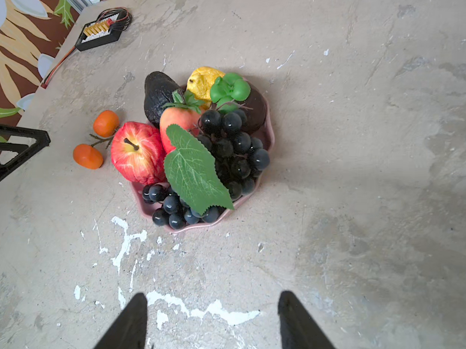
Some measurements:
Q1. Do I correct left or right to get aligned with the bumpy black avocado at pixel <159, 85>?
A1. left

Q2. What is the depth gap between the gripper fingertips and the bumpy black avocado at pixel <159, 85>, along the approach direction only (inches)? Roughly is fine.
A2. 10

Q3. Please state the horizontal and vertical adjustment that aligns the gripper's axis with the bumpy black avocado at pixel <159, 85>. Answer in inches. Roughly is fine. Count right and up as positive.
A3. (-2, 1)

